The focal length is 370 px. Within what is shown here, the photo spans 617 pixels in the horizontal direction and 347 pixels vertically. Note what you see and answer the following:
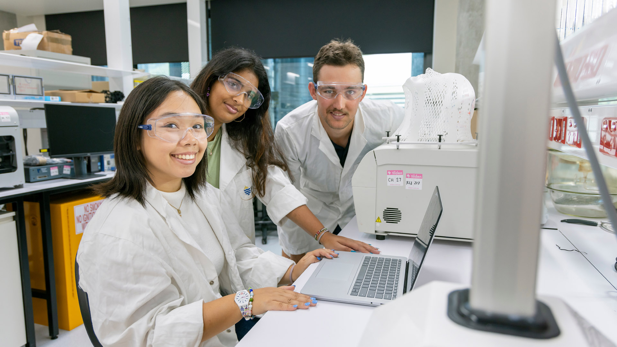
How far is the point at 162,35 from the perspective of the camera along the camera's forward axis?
4895 millimetres

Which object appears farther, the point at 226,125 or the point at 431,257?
the point at 226,125

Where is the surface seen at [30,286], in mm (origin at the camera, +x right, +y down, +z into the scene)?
(-1645, 669, 2184)

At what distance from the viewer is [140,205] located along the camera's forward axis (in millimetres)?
1062

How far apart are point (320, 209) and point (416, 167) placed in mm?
904

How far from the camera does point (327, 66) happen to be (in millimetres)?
1842

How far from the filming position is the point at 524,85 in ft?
0.83

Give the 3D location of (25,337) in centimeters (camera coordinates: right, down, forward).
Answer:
(-166, 96, 216)

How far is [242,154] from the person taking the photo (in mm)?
1702

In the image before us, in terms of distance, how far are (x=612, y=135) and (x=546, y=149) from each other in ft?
3.05

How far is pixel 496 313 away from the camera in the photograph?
0.95ft

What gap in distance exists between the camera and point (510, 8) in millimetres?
251

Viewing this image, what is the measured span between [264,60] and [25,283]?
328 cm

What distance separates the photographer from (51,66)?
3.20 metres

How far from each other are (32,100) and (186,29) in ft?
7.89

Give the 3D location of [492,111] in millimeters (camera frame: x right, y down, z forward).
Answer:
(131, -44, 263)

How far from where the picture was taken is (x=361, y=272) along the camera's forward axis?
118 centimetres

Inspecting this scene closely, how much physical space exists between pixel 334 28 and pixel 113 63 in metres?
2.36

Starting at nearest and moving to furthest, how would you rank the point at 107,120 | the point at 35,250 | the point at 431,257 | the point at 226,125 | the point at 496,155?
the point at 496,155
the point at 431,257
the point at 226,125
the point at 35,250
the point at 107,120

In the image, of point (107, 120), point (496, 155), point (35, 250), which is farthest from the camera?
point (107, 120)

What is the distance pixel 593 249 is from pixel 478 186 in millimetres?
1341

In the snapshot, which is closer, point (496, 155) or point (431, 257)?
point (496, 155)
